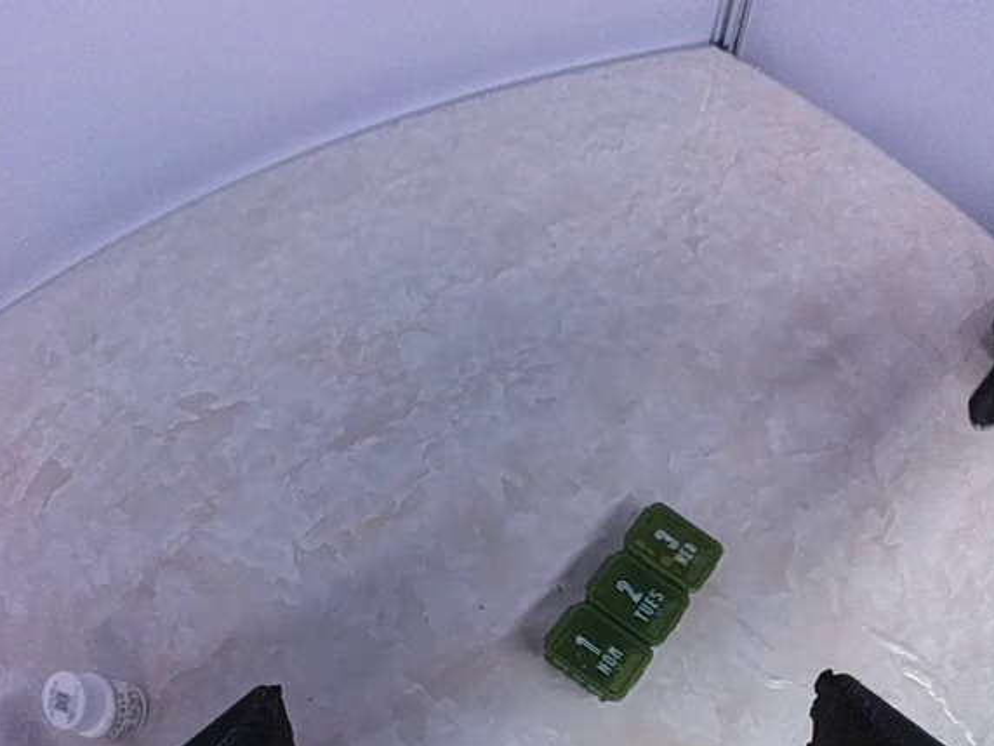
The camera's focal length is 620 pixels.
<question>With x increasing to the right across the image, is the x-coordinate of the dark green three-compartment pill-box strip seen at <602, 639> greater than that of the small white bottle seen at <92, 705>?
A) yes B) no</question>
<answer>A</answer>
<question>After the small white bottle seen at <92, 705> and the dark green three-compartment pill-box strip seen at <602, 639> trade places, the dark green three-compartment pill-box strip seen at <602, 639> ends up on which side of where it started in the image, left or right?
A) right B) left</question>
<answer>B</answer>
